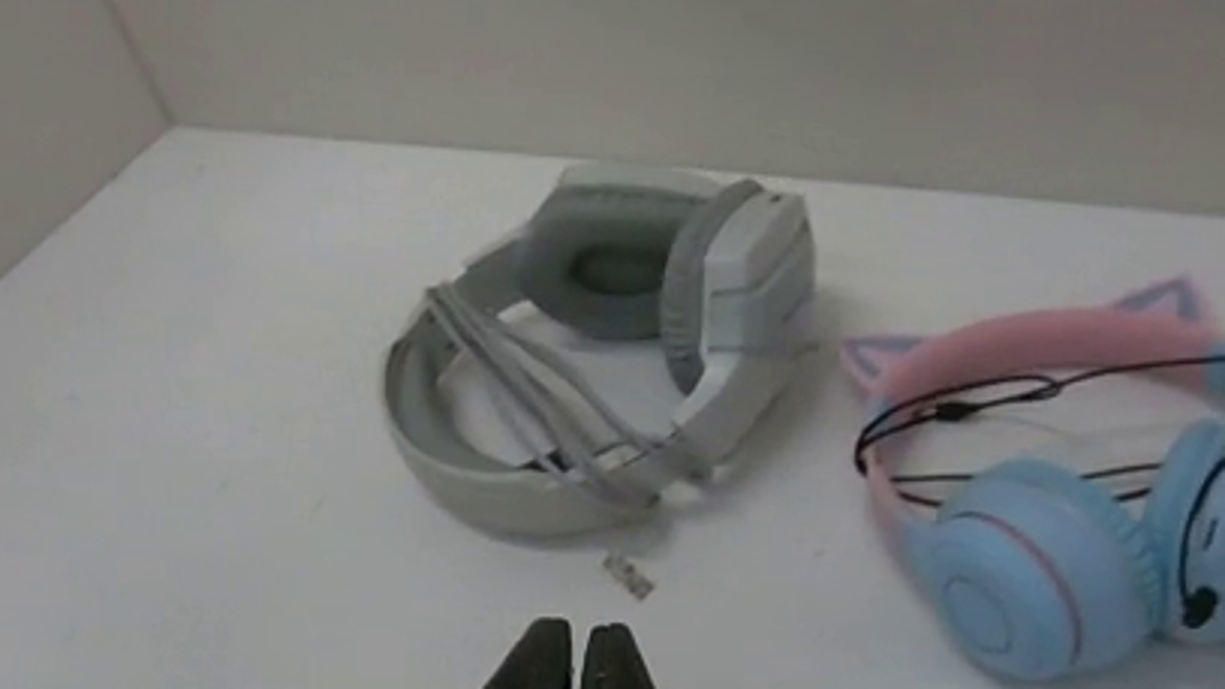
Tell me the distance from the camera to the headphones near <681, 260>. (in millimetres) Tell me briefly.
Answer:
Its depth is about 533 mm.
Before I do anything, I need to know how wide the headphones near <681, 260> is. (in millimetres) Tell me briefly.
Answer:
Around 220 mm, I'd say.
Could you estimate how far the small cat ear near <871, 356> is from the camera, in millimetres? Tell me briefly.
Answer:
Somewhere near 562 mm.
